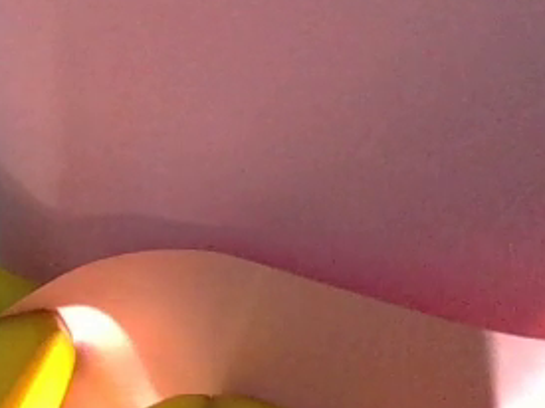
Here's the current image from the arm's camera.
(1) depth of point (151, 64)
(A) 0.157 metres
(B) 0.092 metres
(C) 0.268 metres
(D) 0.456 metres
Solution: (B)
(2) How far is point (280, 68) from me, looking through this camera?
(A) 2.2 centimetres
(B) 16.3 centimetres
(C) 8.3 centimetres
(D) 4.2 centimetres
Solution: (C)
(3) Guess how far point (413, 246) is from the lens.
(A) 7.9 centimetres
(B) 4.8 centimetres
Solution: (A)
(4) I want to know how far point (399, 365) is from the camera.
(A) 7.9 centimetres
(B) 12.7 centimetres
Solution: (A)
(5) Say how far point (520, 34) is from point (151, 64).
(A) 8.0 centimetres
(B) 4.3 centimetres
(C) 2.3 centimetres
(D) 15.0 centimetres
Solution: (B)
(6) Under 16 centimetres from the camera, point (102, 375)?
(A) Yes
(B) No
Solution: (A)
